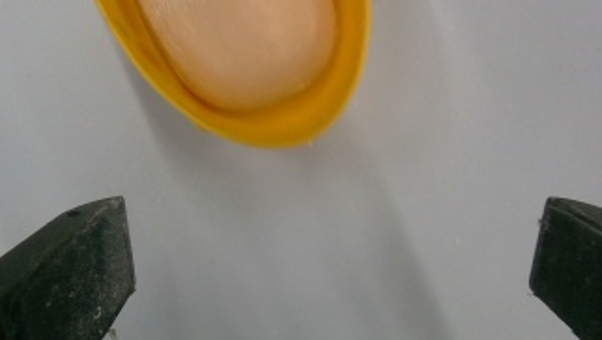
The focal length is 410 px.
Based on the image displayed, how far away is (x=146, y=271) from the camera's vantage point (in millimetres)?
162

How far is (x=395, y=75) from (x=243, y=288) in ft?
0.348

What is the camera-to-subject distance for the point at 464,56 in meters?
0.169

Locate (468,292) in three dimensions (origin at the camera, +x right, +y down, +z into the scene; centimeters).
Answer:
(6.6, 4.9, 15.9)

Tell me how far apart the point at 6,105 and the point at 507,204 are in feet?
0.693

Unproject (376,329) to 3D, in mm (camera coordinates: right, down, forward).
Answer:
(30, 64, 158)

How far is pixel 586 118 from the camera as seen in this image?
0.165m

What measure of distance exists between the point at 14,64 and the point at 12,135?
0.100ft

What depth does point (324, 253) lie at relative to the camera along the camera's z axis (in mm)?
161

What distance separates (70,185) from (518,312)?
0.619 ft

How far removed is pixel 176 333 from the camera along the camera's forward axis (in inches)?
6.27

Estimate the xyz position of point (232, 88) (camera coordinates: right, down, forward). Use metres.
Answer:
(-0.023, -0.028, 0.140)

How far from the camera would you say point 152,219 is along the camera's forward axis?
16.4cm

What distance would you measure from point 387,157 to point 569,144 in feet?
0.241

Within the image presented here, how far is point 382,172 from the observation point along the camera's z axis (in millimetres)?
164

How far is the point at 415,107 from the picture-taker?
0.167 m

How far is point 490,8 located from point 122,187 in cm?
16.9

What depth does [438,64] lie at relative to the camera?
168mm
